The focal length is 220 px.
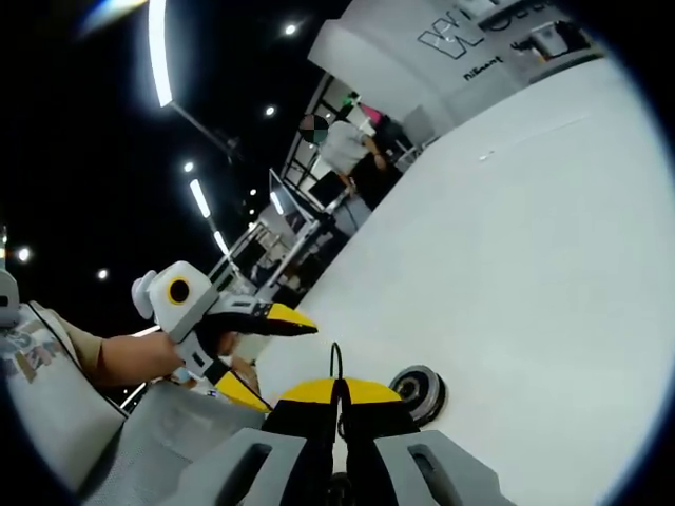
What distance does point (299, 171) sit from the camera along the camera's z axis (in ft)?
13.266

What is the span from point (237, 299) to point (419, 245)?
0.256m

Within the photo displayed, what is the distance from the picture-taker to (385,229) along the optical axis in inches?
19.58

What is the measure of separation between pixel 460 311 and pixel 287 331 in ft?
0.504

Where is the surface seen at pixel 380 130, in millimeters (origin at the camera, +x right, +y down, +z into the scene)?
(410, -1411, 1963)

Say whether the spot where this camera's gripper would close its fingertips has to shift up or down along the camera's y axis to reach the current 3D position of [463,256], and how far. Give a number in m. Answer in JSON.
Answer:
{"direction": "up", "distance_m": 0.073}

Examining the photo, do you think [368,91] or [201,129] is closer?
[201,129]

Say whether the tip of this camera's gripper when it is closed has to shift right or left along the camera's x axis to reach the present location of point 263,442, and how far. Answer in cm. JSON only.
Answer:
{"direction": "left", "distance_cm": 2.6}

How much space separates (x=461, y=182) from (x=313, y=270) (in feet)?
9.052

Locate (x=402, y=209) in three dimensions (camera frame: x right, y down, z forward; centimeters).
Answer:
(14.8, -13.8, 50.6)

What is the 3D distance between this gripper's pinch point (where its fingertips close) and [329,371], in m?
0.145

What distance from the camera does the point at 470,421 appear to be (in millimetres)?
92

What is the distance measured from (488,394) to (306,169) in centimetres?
429.6

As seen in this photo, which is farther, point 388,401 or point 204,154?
point 204,154

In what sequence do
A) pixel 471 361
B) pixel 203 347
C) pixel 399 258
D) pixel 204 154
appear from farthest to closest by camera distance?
pixel 204 154 → pixel 399 258 → pixel 203 347 → pixel 471 361

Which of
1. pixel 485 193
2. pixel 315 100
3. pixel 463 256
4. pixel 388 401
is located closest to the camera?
pixel 388 401

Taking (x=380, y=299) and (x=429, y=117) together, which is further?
(x=429, y=117)

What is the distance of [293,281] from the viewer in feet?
10.947

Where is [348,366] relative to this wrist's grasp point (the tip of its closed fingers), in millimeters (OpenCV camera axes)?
(5, 50, 108)

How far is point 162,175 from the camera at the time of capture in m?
1.845

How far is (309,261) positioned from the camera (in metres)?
3.058

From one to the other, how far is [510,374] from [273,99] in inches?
134.07

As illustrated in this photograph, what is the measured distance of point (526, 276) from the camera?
12.8 centimetres

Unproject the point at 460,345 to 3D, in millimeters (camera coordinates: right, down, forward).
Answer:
(90, 59, 143)

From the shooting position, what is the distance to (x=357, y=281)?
403mm

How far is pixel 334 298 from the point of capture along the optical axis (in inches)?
16.79

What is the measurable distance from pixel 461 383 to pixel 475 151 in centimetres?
49.5
